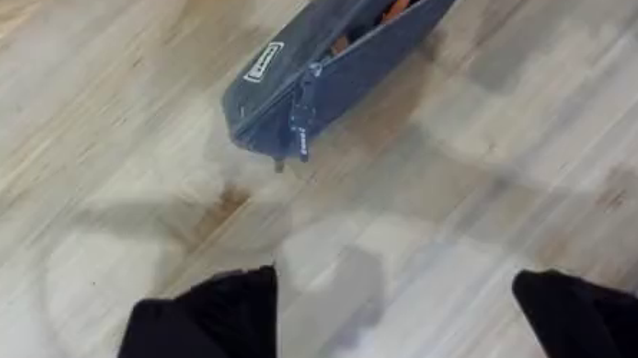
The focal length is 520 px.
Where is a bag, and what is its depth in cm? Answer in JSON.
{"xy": [331, 26], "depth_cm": 36.9}
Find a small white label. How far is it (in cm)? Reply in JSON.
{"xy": [255, 73], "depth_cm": 40.7}
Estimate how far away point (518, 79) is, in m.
0.492
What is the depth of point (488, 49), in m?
0.488
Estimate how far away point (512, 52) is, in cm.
49.2
